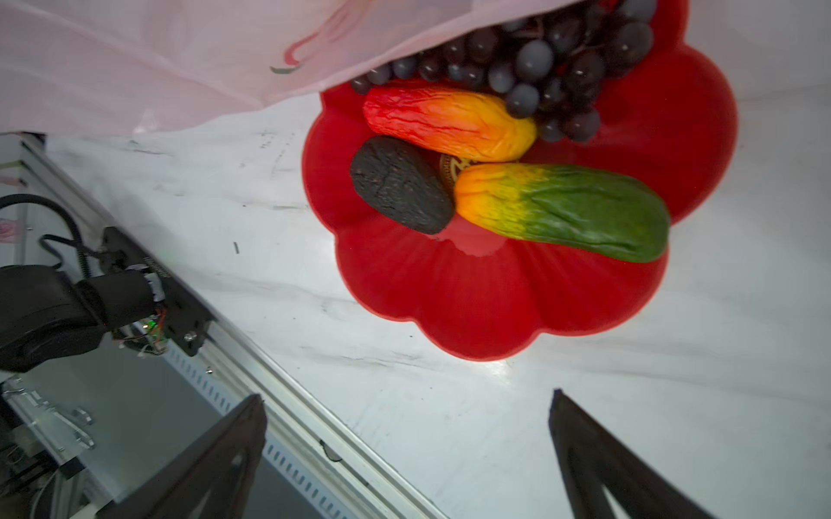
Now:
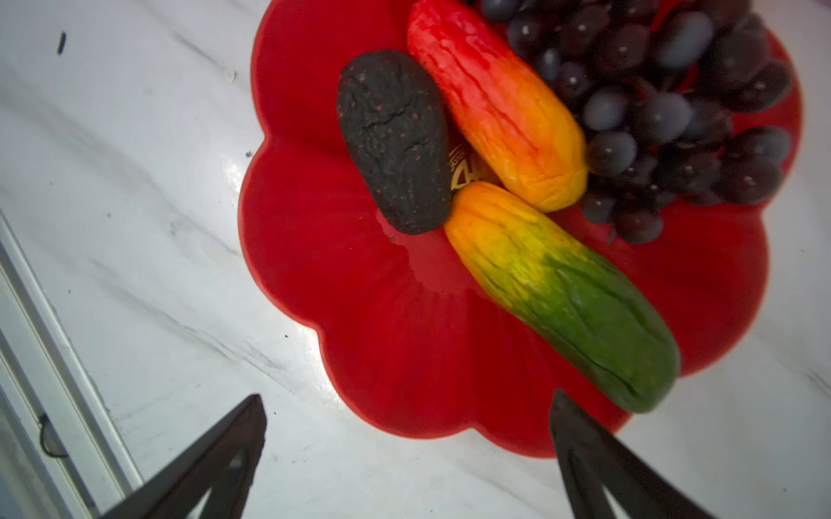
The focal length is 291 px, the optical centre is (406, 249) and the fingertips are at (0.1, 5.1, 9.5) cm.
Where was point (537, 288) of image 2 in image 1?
[525, 218]
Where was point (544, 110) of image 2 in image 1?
[464, 107]
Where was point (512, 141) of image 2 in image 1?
[460, 137]
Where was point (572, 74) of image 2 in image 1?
[468, 72]
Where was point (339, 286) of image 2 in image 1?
[417, 287]
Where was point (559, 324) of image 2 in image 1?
[554, 232]
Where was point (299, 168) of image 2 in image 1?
[359, 236]
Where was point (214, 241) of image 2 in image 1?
[345, 302]
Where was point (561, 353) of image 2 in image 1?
[579, 249]
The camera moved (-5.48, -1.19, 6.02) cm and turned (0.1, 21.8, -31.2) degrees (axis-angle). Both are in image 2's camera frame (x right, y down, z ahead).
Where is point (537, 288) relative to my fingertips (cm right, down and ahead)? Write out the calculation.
Same point in image 1: (525, 218)
Lens distortion: small
With the camera's turn undone = (525, 218) rotated by (-0.1, -21.8, 31.2) degrees = (412, 254)
Parallax in x = 412 - 537 = -125 px
Pixels from centre = 412 - 406 = 6 px
Depth = (focal length * move right - pixels from centre * move ahead) / parallax = (291 * (-5.48) - 6 * 6.02) / (-125) = (-1594.68 - 36.12) / (-125) = -1630.8 / (-125) = 13.0 cm
Right of the camera ≈ 5.9 cm
Down from the camera ≈ 1.6 cm
Offset = (right, down, depth) - fingertips = (5.9, 1.6, 13.0) - (0.1, 5.1, 9.5) = (5.8, -3.5, 3.5) cm
Would closing now pinch that exact spot? no
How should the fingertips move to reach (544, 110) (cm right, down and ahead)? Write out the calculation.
Same point in image 1: (464, 107)
Lens distortion: small
With the camera's turn undone = (464, 107) rotated by (-0.1, -21.8, 31.2) degrees = (420, 134)
Parallax in x = 420 - 544 = -124 px
Pixels from centre = 420 - 406 = 14 px
Depth = (focal length * move right - pixels from centre * move ahead) / parallax = (291 * (-5.48) - 14 * 6.02) / (-124) = (-1594.68 - 84.28) / (-124) = -1678.96 / (-124) = 13.5 cm
Right of the camera ≈ 6.5 cm
Down from the camera ≈ -6.0 cm
Offset = (right, down, depth) - fingertips = (6.5, -6.0, 13.5) - (0.1, 5.1, 9.5) = (6.4, -11.1, 4.0) cm
Would closing now pinch that exact spot? no
